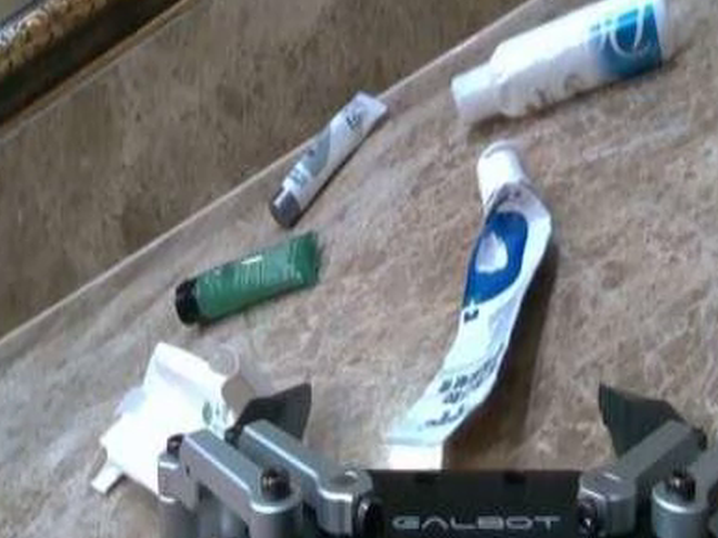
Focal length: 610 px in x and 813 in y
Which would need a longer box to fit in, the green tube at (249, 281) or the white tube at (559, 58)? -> The white tube.
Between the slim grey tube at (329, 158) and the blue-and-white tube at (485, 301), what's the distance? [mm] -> Roughly 209 mm.
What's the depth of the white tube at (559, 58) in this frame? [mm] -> Roughly 377 mm.
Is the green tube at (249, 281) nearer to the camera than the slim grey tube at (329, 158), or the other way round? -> The green tube.
